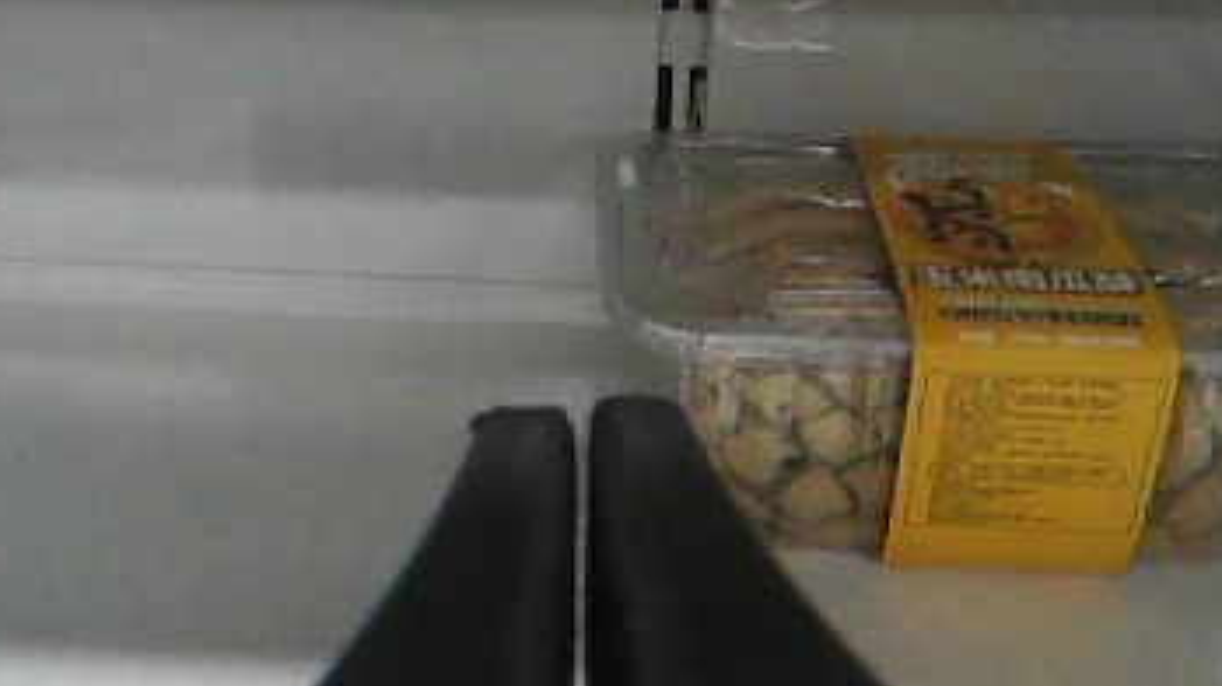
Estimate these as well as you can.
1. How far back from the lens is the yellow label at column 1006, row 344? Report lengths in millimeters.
483 mm.
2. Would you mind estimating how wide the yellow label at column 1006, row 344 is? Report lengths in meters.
0.073 m.
